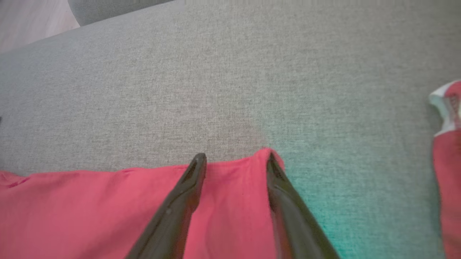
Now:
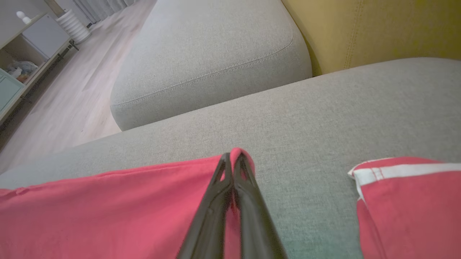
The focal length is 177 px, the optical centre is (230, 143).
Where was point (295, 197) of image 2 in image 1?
[342, 122]
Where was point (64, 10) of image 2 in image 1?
out of view
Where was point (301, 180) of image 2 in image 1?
[354, 98]
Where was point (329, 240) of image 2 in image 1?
[387, 185]
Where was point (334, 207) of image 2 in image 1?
[400, 140]
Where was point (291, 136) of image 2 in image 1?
[343, 34]
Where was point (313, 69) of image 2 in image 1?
out of view
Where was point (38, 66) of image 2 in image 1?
out of view
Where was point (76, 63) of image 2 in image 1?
out of view
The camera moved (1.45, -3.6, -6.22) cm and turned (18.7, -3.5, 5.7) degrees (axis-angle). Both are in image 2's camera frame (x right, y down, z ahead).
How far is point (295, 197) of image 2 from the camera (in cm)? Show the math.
Same point in image 1: (342, 122)
Lens distortion: small
Without the rotation = (342, 122) rotated by (-18.7, 3.5, -5.7) degrees = (358, 168)
Parallax in x = 358 − 295 = 63 px
Pixels from centre = 358 − 230 = 128 px
Depth = (focal length × move right − pixels from centre × move ahead) / parallax = (177 × 1.45 − 128 × (-6.22)) / 63 = (256.65 − (-796.16)) / 63 = 1052.81 / 63 = 16.7 cm
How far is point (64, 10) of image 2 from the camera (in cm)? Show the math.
Same point in image 1: out of view, so can't triangulate
Depth by eye ≈ 231.0 cm
